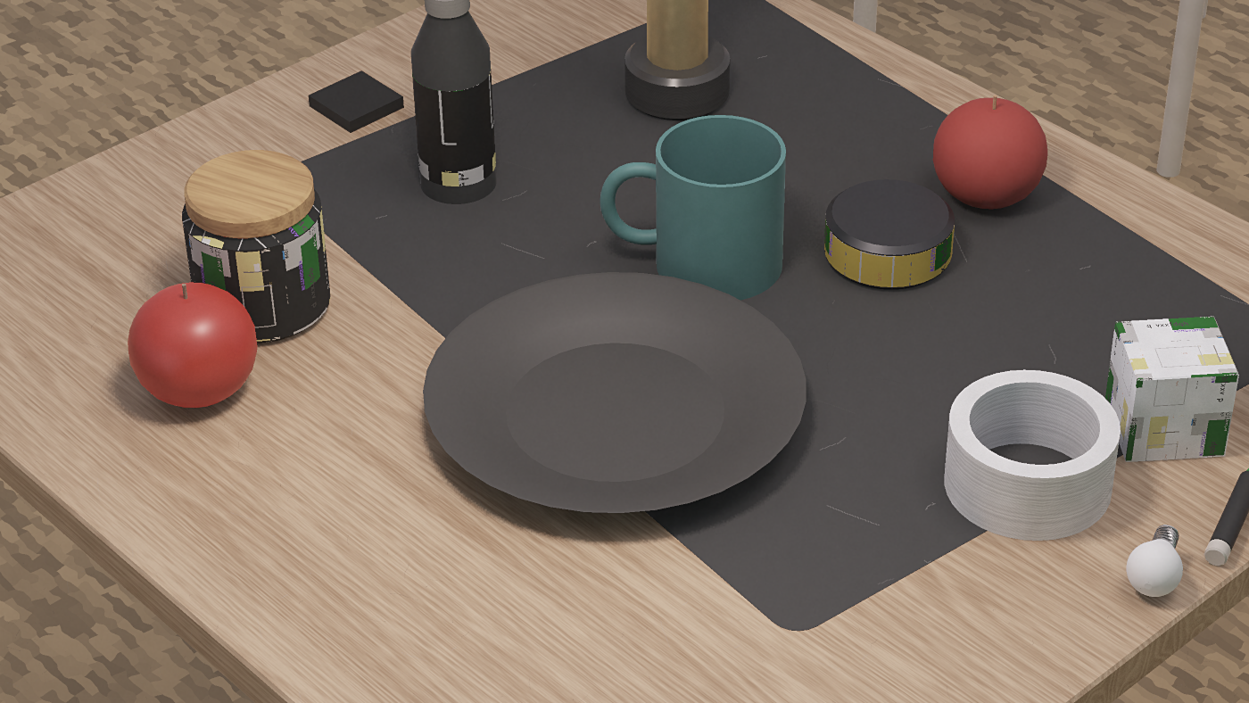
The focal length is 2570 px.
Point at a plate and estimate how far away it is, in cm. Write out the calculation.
Position in the image: (615, 392)
Opposite edges: (423, 392), (806, 392)
Size in the image = 806 - 423 = 383 px
True size: about 23.4 cm
Distance from the camera = focal length * true size / size in the image = 2570 * 23.4 / 383 = 157.0 cm
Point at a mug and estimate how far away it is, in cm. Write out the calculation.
Position in the image: (710, 217)
Opposite edges: (600, 203), (783, 209)
Size in the image = sqrt((783 - 600)^2 + (209 - 203)^2) = 183 px
True size: about 12.0 cm
Distance from the camera = focal length * true size / size in the image = 2570 * 12.0 / 183 = 168.5 cm
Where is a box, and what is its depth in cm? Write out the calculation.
Position in the image: (1171, 388)
Opposite edges: (1168, 318), (1176, 458)
Size in the image = sqrt((1176 - 1168)^2 + (458 - 318)^2) = 140 px
True size: about 8.4 cm
Distance from the camera = focal length * true size / size in the image = 2570 * 8.4 / 140 = 154.2 cm
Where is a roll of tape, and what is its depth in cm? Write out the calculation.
Position in the image: (1023, 487)
Opposite edges: (947, 446), (1116, 463)
Size in the image = sqrt((1116 - 947)^2 + (463 - 446)^2) = 170 px
True size: about 9.7 cm
Distance from the camera = focal length * true size / size in the image = 2570 * 9.7 / 170 = 146.6 cm
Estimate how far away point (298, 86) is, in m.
1.895
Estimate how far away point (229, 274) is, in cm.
161.3
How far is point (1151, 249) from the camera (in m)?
1.720
